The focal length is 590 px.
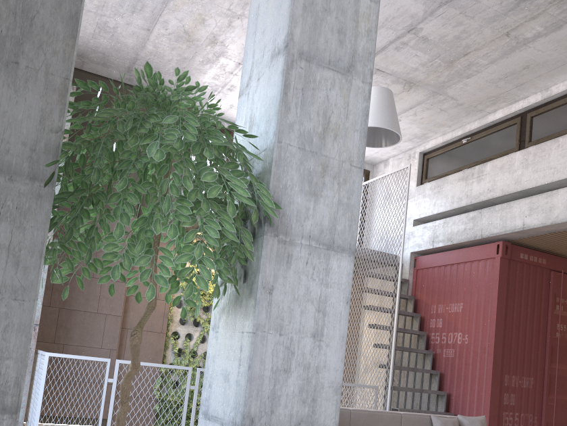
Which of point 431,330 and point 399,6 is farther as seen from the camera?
point 431,330

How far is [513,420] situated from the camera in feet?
25.8

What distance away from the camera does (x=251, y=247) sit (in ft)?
7.20

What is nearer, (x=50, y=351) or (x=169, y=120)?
(x=169, y=120)

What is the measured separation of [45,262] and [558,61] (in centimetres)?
710

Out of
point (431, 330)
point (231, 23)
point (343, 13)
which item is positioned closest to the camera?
point (343, 13)

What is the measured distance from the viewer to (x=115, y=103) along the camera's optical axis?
2.26 metres

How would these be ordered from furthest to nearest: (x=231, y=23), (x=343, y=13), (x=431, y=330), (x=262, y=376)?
(x=431, y=330)
(x=231, y=23)
(x=343, y=13)
(x=262, y=376)

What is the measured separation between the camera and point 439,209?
9477 millimetres

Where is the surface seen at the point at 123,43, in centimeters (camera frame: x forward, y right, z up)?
(829, -212, 220)

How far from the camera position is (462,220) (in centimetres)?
892

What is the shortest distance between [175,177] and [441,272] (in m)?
7.81

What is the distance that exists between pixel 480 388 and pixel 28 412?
6008mm

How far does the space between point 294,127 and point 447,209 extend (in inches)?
290

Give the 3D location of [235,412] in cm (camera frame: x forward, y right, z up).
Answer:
(212, -18, -74)

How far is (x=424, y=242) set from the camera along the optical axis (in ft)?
31.5

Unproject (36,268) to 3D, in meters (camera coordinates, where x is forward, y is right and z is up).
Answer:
(1.85, -0.77, -0.17)

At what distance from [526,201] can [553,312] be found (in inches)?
72.6

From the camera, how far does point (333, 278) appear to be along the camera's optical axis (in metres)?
2.32

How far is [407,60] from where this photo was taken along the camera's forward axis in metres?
7.84

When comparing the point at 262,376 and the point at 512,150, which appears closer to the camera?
the point at 262,376

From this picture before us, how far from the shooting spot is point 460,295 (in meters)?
8.75

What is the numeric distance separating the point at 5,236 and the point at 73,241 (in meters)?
0.30
